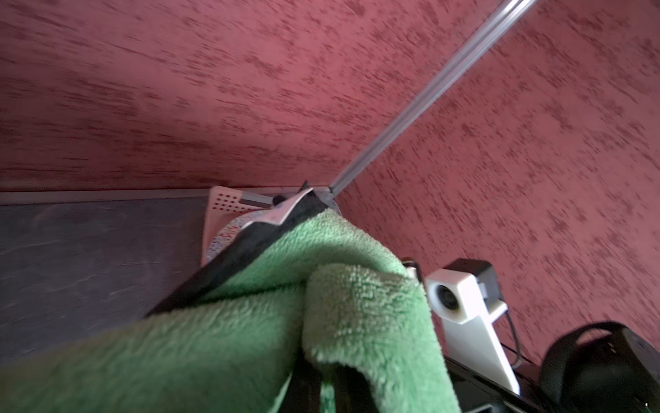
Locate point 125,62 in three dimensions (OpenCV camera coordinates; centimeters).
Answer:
(-25.9, -17.1, 29.7)

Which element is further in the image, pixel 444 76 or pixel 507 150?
pixel 444 76

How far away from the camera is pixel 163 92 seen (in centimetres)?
34.7

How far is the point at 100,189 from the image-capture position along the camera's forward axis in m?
0.448

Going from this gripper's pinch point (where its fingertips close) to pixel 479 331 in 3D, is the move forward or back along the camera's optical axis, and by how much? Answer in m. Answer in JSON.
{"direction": "forward", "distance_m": 0.078}

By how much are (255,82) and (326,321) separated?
0.423 m

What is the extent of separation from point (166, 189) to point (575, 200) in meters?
0.877

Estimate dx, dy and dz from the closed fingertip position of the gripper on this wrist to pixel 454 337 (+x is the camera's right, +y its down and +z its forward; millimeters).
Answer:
(106, 53, 97)

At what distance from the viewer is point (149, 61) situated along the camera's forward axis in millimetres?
307

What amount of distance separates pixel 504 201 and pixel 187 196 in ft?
2.450

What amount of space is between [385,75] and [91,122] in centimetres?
53.8

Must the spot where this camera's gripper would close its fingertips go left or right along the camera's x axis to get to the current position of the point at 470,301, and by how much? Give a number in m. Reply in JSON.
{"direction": "right", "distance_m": 0.105}

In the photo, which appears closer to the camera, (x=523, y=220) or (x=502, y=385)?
(x=502, y=385)

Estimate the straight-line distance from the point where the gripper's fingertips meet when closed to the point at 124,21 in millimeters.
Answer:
377

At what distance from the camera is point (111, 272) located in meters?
0.385

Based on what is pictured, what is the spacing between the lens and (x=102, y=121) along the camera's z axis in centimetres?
34.5

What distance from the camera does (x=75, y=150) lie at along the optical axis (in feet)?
1.199

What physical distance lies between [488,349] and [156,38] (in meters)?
0.461

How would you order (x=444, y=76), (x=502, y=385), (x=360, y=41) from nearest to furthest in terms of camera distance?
(x=502, y=385) → (x=360, y=41) → (x=444, y=76)

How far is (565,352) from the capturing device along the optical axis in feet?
0.637

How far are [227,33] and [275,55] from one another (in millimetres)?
79

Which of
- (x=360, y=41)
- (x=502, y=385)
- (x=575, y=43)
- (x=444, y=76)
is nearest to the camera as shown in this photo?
(x=502, y=385)

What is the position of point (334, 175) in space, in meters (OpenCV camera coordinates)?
(0.028, -0.102, 0.861)

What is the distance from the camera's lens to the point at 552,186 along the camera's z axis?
497 millimetres

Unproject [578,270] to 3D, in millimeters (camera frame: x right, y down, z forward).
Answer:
(520, 128, 479)

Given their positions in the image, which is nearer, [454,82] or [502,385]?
[502,385]

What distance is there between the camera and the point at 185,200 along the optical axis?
520 millimetres
